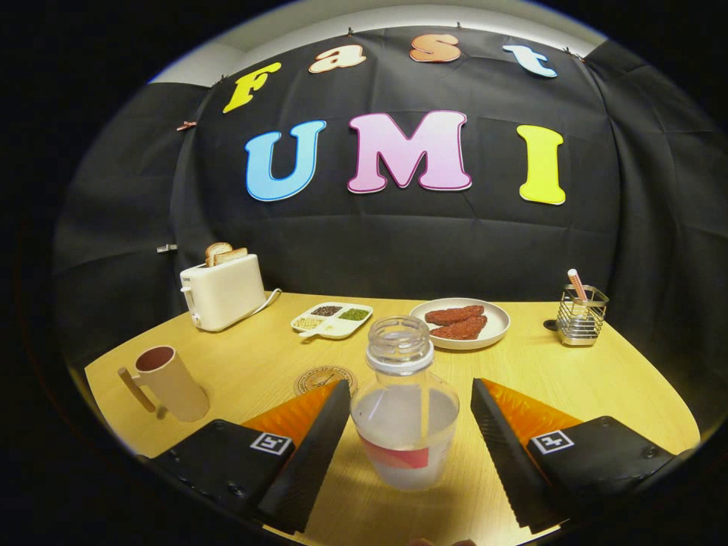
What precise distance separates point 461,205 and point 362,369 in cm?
50.3

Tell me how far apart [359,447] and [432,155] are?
2.282 feet

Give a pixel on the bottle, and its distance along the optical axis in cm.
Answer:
(404,412), 10.6 cm

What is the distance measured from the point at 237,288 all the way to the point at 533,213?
2.579 feet

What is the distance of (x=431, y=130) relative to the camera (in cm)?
54.9

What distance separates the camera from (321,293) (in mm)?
764

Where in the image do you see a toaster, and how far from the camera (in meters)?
(222,291), 0.522 meters

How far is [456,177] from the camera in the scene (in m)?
0.56

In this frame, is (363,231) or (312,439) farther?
(363,231)

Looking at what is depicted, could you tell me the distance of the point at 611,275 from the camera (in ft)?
1.53

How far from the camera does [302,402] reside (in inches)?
4.51

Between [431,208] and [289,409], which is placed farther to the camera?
[431,208]

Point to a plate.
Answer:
[492,327]

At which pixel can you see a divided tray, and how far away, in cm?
[334,320], 49.4 cm

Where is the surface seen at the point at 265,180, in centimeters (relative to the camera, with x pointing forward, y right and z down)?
(73.5, -34.2, -34.8)

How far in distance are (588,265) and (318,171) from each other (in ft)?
2.79

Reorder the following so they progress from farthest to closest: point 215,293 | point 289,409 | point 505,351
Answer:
point 215,293 > point 505,351 > point 289,409

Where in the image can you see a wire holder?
(581, 317)

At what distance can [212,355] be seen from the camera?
39.5 centimetres

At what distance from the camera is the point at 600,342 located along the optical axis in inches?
11.03

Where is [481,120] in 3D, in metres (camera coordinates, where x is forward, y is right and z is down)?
(0.502, 0.288, -0.489)

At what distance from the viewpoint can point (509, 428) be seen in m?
0.07

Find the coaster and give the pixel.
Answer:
(319,376)
